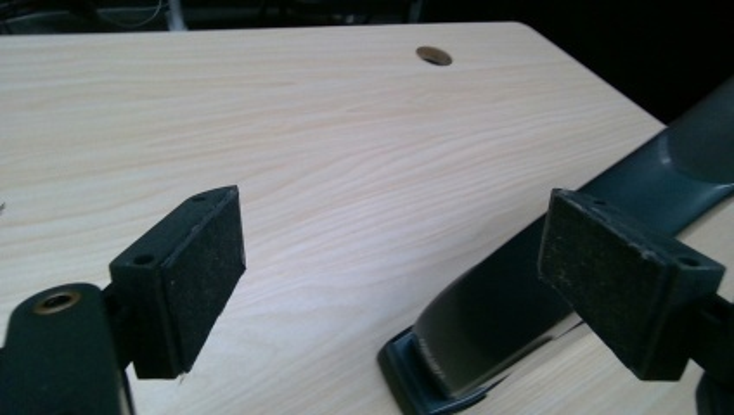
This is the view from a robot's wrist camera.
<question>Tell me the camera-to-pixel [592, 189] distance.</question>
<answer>14.8 centimetres</answer>
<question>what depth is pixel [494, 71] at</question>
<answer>49.7 centimetres</answer>
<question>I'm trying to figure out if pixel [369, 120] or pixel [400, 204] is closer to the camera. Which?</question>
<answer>pixel [400, 204]</answer>
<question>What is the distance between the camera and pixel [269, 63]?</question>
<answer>39.6 centimetres</answer>
